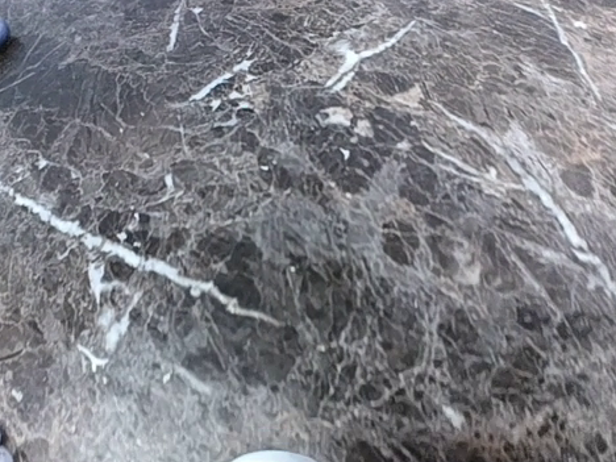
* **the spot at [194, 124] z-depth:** 0.22 m
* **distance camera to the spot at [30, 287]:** 0.19 m
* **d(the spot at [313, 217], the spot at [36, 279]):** 0.14 m
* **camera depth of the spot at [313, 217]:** 0.18 m
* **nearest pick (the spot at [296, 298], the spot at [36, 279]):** The spot at [296, 298]
